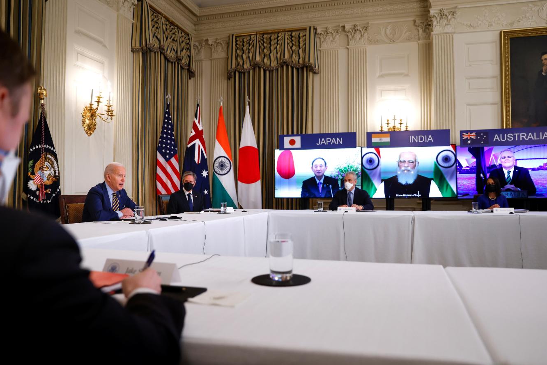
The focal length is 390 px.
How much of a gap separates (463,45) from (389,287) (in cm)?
687

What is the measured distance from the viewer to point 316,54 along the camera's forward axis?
24.6 ft

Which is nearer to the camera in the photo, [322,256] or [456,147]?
[322,256]

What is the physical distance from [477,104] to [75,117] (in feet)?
20.6

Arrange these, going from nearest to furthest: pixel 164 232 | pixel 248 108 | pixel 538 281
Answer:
pixel 538 281 → pixel 164 232 → pixel 248 108

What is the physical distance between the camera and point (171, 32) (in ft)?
23.9

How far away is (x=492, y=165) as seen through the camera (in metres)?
6.04

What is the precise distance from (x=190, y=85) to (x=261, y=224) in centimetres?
474

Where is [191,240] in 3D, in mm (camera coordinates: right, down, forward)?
(-613, 431, 2909)

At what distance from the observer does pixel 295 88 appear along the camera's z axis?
24.9 feet

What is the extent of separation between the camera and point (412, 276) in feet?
3.77

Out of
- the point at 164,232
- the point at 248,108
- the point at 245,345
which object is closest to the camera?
the point at 245,345

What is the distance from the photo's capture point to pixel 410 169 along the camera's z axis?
20.8 feet

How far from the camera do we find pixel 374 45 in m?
7.29

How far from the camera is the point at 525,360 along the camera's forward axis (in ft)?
1.96

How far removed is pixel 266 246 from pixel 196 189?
2.69 metres

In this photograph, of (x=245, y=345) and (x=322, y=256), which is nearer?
(x=245, y=345)

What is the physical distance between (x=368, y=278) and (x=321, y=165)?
18.5 feet

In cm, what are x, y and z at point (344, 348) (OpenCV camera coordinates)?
(12, 28, 66)

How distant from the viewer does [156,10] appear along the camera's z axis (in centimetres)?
679

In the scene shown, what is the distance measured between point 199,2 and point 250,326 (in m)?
8.31

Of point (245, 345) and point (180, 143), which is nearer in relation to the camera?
point (245, 345)

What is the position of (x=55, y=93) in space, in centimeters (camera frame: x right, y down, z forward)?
(-273, -112, 497)
